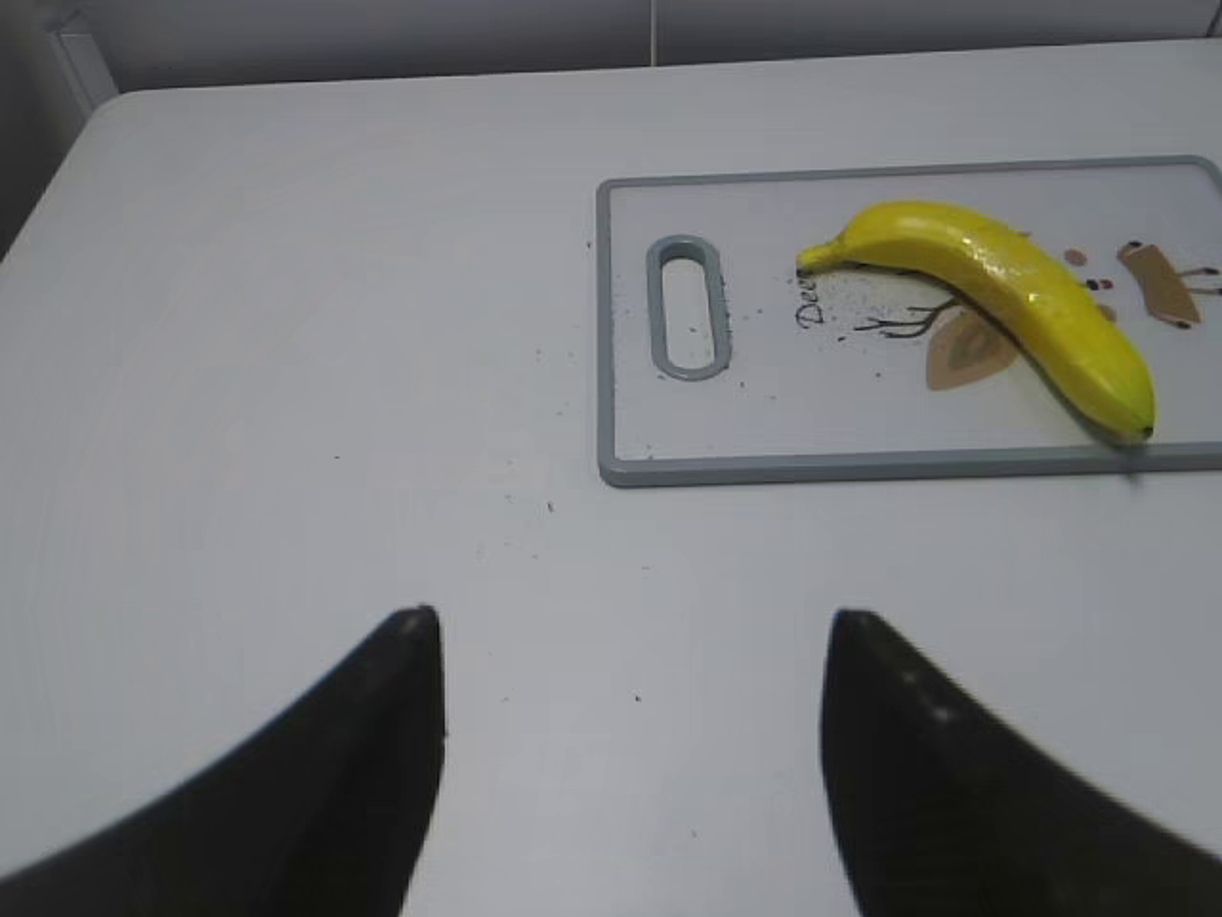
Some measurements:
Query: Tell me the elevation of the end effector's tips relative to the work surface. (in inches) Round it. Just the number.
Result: 9
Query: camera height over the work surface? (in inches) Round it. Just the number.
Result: 13
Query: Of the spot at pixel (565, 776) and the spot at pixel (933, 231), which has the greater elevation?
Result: spot at pixel (933, 231)
